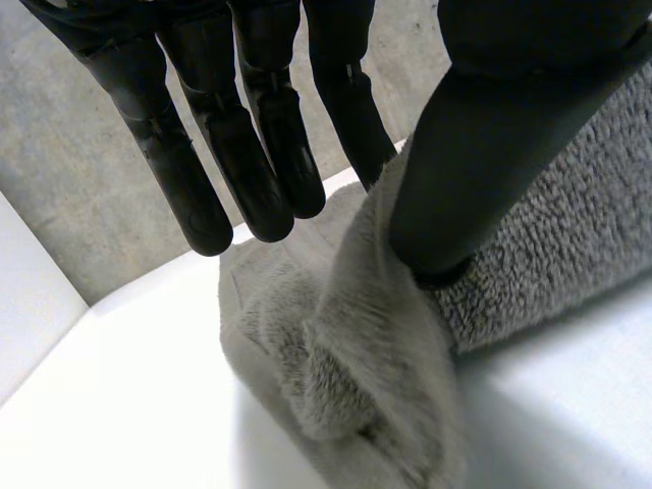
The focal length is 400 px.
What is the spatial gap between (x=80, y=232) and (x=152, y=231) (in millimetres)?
101

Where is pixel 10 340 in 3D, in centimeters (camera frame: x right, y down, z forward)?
(-34.2, 10.0, 42.8)

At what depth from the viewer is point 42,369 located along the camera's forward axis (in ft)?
1.392

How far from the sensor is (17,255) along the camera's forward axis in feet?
1.693

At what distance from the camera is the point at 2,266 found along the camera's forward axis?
480mm

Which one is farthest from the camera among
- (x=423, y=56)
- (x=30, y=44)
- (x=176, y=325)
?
(x=423, y=56)

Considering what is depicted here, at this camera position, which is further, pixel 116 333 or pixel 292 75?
pixel 292 75

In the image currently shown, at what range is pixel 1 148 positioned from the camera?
0.548 meters

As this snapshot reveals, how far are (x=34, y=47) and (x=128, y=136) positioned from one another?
15.4 cm

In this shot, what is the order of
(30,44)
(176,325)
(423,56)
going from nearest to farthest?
(176,325)
(30,44)
(423,56)

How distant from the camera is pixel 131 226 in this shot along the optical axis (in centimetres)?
61.1

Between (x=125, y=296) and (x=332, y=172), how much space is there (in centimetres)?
36.3

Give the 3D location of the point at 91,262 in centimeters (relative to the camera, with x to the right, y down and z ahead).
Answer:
(-36.2, 2.2, 61.1)

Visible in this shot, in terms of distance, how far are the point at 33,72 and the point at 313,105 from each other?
0.386 metres

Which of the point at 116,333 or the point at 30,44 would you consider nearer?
the point at 116,333

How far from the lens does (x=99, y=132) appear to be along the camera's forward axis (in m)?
0.570

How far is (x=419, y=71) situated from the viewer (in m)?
0.649

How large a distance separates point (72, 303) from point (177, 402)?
431 mm

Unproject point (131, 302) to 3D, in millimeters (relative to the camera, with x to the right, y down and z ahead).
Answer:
(-253, 70, 515)

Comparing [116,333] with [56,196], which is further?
[56,196]

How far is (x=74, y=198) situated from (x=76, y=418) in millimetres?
407

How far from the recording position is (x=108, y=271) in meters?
0.620

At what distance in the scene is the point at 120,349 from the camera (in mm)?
374
